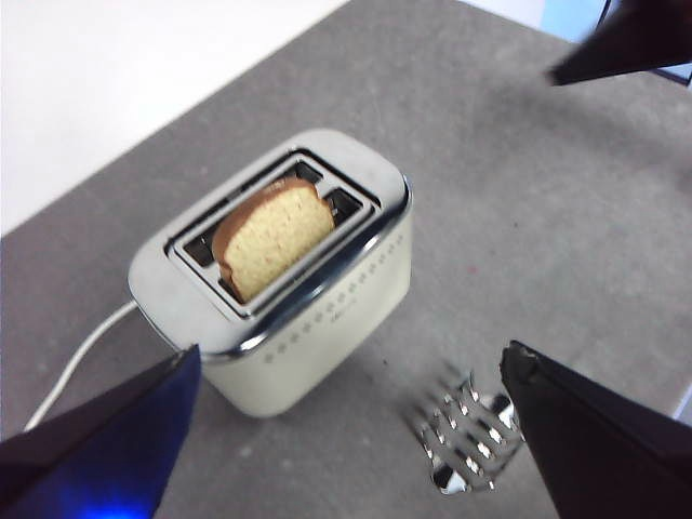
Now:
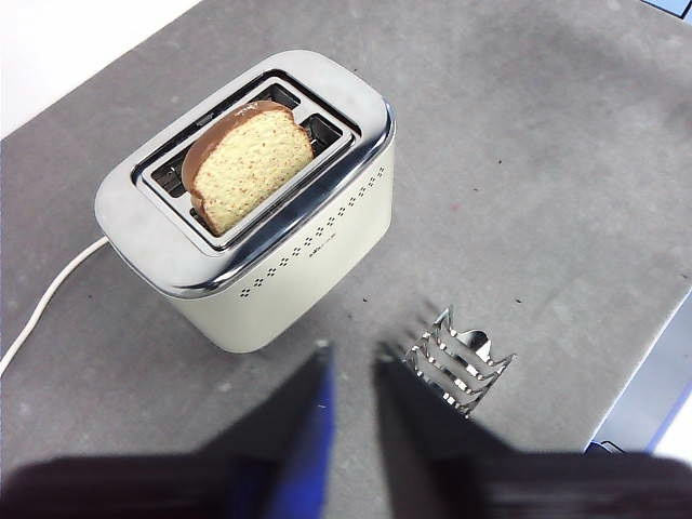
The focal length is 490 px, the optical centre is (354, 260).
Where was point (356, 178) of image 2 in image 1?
[376, 247]
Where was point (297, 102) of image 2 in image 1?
[320, 176]
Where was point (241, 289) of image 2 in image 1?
[265, 354]
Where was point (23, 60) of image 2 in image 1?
[65, 137]
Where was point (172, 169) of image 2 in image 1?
[202, 240]
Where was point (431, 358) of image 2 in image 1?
[454, 422]
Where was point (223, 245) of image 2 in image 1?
[249, 313]
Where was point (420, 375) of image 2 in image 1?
[442, 441]
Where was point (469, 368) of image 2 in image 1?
[493, 433]
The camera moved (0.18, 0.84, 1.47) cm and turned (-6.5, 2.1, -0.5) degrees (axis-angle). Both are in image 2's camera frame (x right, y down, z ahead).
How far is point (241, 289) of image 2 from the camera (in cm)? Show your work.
Same point in image 1: (265, 354)
Lens distortion: small
Without the rotation = (265, 354) rotated by (6.5, -2.1, 0.5) degrees = (247, 297)
Parallax in y = 297 - 289 = 8 px, too small to triangulate
Depth ≈ 38.6 cm
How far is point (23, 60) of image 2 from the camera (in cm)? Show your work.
Same point in image 1: (65, 137)
Lens distortion: small
Without the rotation = (65, 137) rotated by (6.5, -2.1, 0.5) degrees = (30, 69)
Parallax in y = 69 - 60 = 9 px, too small to triangulate
Depth ≈ 63.1 cm
